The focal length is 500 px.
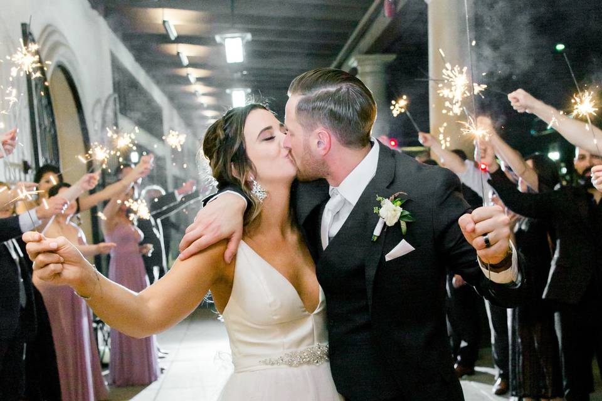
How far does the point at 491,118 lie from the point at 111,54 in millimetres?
2355

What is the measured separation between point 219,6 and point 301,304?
2396mm

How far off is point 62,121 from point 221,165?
169 cm

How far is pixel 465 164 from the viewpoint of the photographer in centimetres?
327

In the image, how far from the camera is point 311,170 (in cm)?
140

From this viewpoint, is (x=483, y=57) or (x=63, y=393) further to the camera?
(x=483, y=57)

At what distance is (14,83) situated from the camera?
2371 millimetres

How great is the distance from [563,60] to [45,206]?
2986 millimetres

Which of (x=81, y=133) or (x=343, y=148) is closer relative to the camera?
(x=343, y=148)

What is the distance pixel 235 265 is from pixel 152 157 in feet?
6.36

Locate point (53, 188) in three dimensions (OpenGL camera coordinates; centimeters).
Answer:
(-129, 6, -264)

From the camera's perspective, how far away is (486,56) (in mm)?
3174

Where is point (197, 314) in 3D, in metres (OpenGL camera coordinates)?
(-0.67, -0.73, -3.25)

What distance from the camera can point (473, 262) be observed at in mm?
1147

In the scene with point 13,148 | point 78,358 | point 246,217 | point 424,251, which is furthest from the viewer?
point 78,358

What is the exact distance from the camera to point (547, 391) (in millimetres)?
2650

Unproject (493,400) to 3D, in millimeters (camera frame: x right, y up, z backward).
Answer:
(1107, -1147, -2898)

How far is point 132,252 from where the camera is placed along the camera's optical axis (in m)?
3.06

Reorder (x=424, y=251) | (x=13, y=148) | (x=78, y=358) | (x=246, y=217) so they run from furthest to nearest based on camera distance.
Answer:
1. (x=78, y=358)
2. (x=13, y=148)
3. (x=246, y=217)
4. (x=424, y=251)

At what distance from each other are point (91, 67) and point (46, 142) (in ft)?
2.06

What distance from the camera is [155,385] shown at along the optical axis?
307cm

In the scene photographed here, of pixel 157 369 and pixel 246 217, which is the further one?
pixel 157 369

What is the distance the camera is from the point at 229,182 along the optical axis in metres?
1.49
